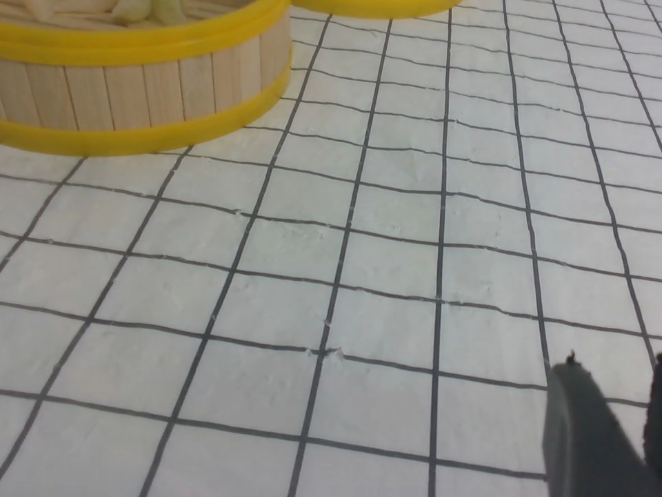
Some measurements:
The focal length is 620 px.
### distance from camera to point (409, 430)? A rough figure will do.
9in

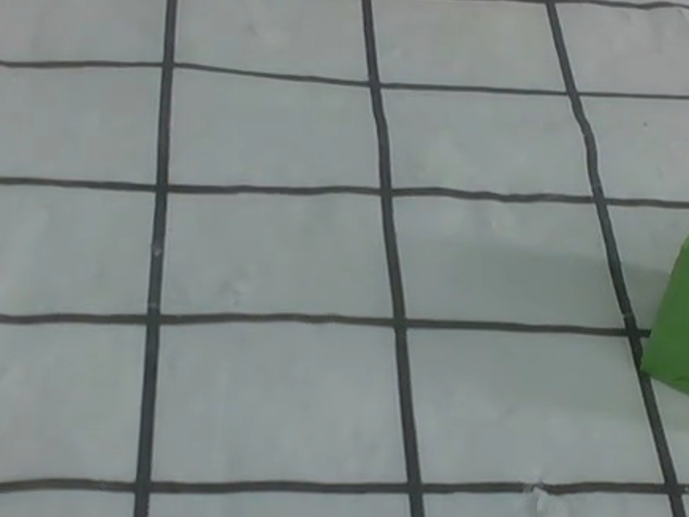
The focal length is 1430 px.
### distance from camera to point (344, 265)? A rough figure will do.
12in

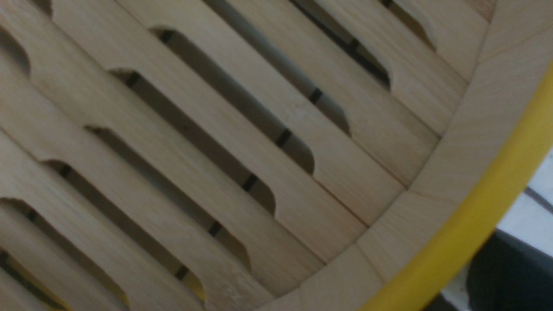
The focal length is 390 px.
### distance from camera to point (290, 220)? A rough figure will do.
4in

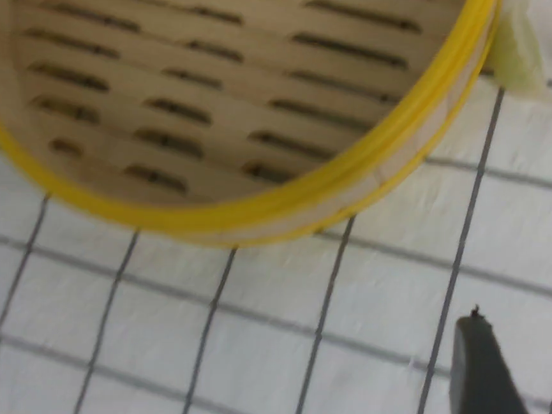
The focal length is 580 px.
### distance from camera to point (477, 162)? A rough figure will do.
9in

